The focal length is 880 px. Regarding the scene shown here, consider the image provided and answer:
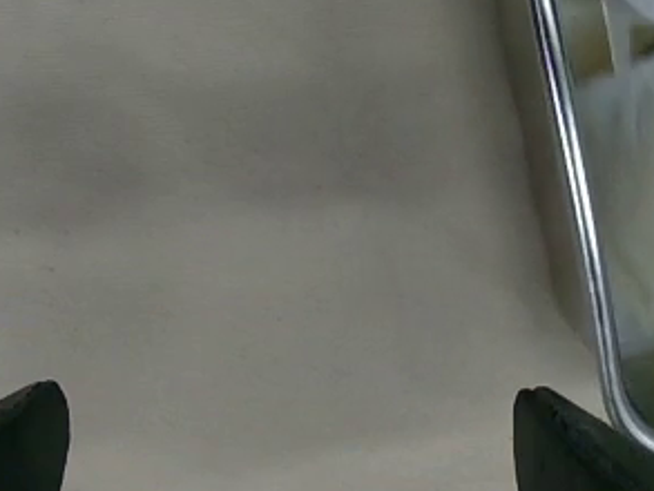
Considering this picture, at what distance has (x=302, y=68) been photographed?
0.20 m

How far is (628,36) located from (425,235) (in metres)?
0.06

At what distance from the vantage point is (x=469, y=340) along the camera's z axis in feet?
0.75

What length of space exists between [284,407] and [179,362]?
0.100ft

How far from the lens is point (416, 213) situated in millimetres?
214

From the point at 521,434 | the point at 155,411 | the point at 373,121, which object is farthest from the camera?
the point at 155,411

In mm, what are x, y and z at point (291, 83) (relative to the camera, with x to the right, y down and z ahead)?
(-8, -36, 198)

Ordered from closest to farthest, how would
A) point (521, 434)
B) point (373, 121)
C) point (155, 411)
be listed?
point (521, 434), point (373, 121), point (155, 411)

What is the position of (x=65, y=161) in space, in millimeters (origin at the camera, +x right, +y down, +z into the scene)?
(-58, -18, 197)

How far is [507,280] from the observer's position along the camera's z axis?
8.83 inches

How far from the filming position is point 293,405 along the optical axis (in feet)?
0.75

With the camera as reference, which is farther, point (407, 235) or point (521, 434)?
point (407, 235)

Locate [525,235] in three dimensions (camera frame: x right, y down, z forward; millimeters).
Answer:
(50, -2, 220)

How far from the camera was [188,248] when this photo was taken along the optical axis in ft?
0.69

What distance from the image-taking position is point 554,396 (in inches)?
5.28

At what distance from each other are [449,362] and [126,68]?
0.11 m

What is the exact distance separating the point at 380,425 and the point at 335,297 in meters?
0.04

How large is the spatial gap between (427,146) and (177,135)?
2.27 inches

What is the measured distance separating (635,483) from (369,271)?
125 millimetres

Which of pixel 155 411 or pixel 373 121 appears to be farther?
pixel 155 411

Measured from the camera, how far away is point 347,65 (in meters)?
0.20

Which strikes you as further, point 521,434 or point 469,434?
point 469,434

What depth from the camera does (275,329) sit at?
220mm
